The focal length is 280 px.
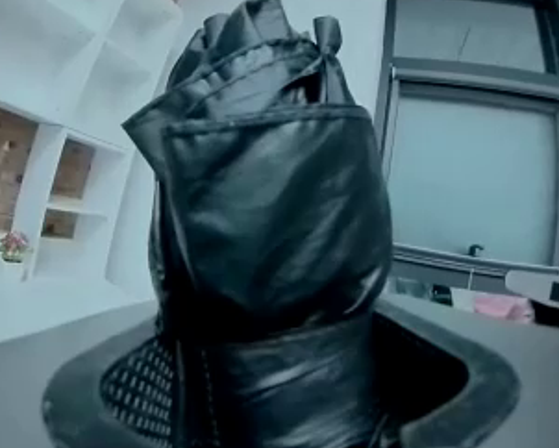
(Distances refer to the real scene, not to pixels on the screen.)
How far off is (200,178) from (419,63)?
1330mm

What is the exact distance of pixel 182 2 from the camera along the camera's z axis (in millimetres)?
1217

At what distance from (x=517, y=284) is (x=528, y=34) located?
163.4cm

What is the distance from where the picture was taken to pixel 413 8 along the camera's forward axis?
3.814 ft

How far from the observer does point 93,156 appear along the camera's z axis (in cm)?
107.9

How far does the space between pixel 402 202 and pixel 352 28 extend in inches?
29.77

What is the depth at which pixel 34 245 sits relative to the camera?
2.460ft

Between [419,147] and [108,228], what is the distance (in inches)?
52.64

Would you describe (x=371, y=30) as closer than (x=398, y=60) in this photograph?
Yes

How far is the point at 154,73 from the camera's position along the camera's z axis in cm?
96.9

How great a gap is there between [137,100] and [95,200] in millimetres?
449

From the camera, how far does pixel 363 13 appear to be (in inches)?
33.77

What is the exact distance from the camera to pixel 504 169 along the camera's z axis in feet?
3.24

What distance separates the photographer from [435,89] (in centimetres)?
107.4

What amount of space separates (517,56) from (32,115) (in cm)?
212.3

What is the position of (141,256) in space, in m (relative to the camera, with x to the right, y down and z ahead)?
(-0.608, 0.162, 1.198)

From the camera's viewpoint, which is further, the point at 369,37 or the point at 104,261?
the point at 104,261

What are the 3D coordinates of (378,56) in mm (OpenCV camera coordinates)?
(372, -603, 864)

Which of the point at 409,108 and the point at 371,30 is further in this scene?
the point at 409,108

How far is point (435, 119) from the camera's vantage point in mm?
1088

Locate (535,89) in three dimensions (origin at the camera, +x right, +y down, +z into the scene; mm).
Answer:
(1106, -503, 836)
